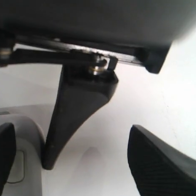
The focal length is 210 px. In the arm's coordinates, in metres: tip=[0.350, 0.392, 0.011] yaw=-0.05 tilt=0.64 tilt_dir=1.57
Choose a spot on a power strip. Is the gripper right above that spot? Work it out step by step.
Power strip: pixel (30, 168)
Spot straight below the gripper: (72, 150)
Offset right in the image ≈ -0.024 m
Offset up in the image ≈ -0.010 m
Image right, in the arm's axes = (cos(yaw), sin(yaw)) = (cos(-0.05), sin(-0.05)) = (0.999, -0.050)
Image up, in the arm's axes = (-sin(yaw), cos(yaw)) = (0.050, 0.999)
Move = offset right × image right + offset up × image up = -0.024 × (0.999, -0.050) + (-0.010) × (0.050, 0.999) = (-0.024, -0.009) m
Goal = tip + move = (0.350, 0.392) + (-0.024, -0.009) = (0.326, 0.383) m
Length of the move = √((-0.024)² + (-0.009)²) = 0.026 m
Lined up (within 0.02 m)? 0.026 ≥ 0.02, so no
